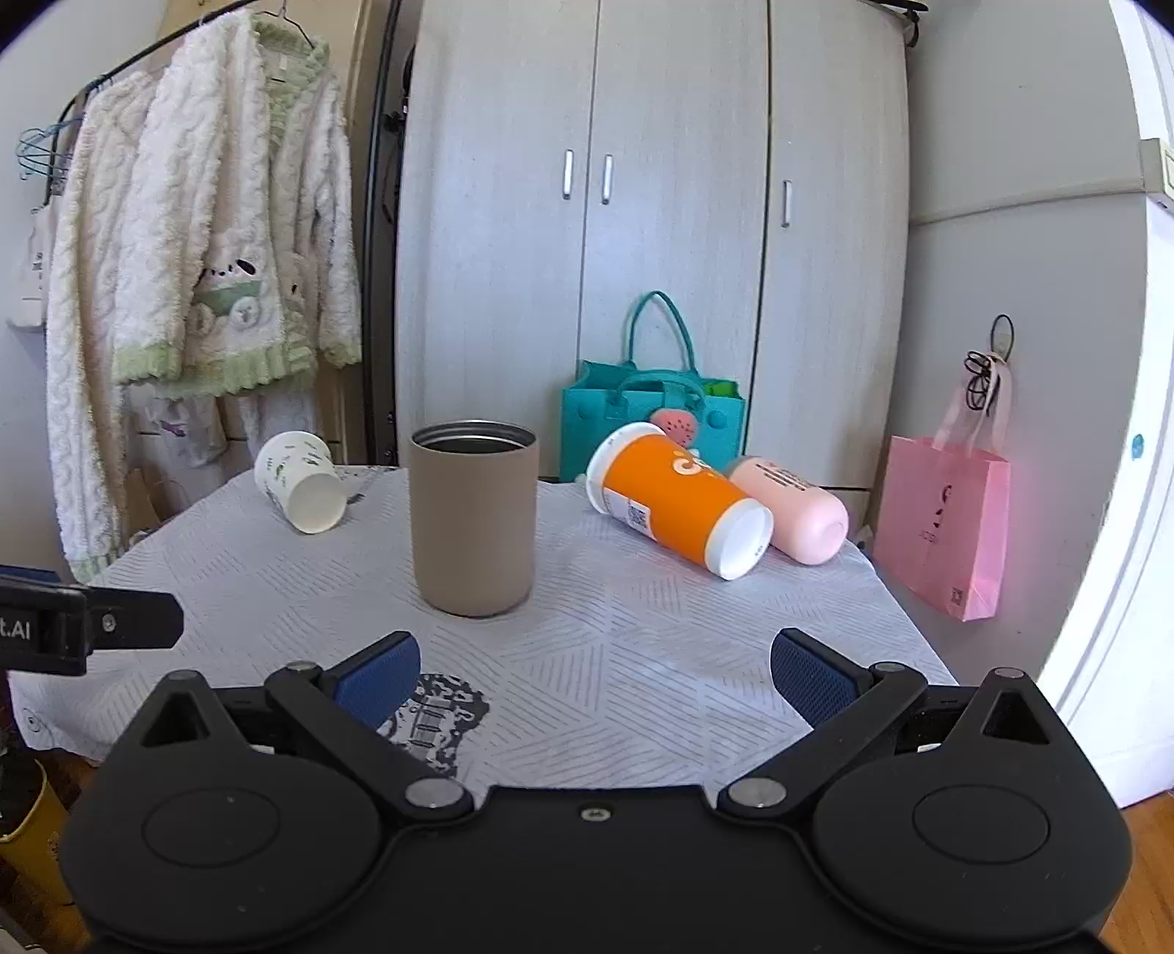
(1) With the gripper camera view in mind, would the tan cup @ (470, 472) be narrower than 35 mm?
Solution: No.
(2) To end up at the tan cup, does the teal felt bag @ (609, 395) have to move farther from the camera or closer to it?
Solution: closer
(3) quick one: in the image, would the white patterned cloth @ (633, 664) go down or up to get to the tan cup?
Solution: up
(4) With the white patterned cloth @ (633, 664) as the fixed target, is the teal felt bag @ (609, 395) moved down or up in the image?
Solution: down
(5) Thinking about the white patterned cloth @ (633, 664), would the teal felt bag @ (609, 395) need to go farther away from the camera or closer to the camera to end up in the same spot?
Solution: closer
